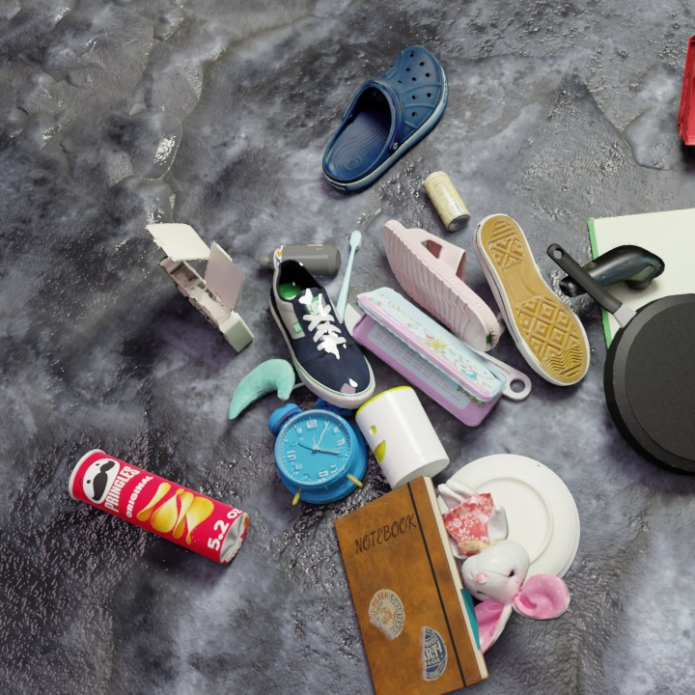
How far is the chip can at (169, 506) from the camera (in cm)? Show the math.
Opposite edges: (73, 468), (243, 542)
True size parallel to the image plane ≈ 23.3 cm
Size in the image = √((243 − 73)² + (542 − 468)²) = 185 px
Focal length ≈ 890 px
Distance = focal length × true size / size in the image = 890 × 23.3 / 185 = 112.1 cm
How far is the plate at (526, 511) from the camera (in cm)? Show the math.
Opposite edges: (463, 466), (564, 576)
True size parallel to the image plane ≈ 18.2 cm
Size in the image = √((564 − 463)² + (576 − 466)²) = 149 px
Distance = focal length × true size / size in the image = 890 × 18.2 / 149 = 108.7 cm
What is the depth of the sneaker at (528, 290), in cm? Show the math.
Opposite edges: (478, 223), (578, 382)
True size parallel to the image plane ≈ 24.5 cm
Size in the image = √((578 − 478)² + (382 − 223)²) = 188 px
Distance = focal length × true size / size in the image = 890 × 24.5 / 188 = 116.0 cm
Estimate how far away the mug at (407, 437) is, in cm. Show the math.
Opposite edges: (387, 389), (431, 476)
True size parallel to the image plane ≈ 12.2 cm
Size in the image = √((431 − 387)² + (476 − 389)²) = 97 px
Distance = focal length × true size / size in the image = 890 × 12.2 / 97 = 111.9 cm
